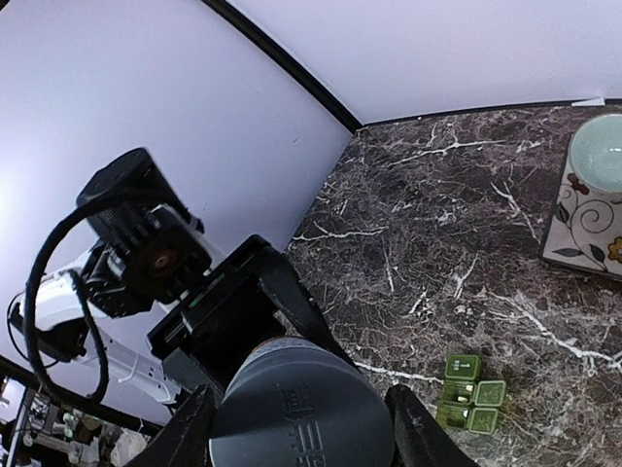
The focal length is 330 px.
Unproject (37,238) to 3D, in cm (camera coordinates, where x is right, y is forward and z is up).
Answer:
(-57.0, 56.3, -0.9)

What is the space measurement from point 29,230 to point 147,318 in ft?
1.108

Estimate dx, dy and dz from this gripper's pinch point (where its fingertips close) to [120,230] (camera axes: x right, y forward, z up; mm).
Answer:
(-75, 29, 54)

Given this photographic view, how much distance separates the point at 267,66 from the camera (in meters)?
0.780

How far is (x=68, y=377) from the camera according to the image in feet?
2.059

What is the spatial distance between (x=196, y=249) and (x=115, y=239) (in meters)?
0.039

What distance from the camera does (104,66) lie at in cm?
58.6

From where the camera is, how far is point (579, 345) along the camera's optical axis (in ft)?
0.826

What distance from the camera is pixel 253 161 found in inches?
31.38

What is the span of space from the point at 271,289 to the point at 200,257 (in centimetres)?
4.6

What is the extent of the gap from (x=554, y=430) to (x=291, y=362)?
0.332m

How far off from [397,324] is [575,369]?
0.258 m

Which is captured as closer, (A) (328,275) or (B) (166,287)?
(B) (166,287)

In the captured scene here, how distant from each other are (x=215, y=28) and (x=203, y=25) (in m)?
0.031

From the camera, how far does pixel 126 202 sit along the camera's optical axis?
0.129 meters

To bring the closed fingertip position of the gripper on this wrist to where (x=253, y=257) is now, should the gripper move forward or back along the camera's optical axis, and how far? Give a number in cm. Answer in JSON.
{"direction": "forward", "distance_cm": 10.3}

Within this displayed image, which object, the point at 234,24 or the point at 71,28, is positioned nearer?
the point at 71,28

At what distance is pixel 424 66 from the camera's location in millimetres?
570

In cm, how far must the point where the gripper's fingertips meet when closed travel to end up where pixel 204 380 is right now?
8.8

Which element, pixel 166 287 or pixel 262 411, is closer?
pixel 262 411

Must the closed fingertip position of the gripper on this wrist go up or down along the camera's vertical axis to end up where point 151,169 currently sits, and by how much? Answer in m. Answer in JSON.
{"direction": "up", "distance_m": 0.095}

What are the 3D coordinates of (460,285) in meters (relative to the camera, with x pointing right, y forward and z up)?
(0.214, 0.413, -0.069)

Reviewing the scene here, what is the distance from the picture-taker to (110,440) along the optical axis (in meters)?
0.964

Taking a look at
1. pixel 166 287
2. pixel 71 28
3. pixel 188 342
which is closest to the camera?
pixel 166 287

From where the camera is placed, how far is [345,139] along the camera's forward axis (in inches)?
36.33

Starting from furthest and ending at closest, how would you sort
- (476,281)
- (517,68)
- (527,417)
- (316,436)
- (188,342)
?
(517,68) > (476,281) > (527,417) > (188,342) > (316,436)

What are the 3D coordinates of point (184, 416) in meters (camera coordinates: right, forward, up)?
(-0.030, 0.073, -0.046)
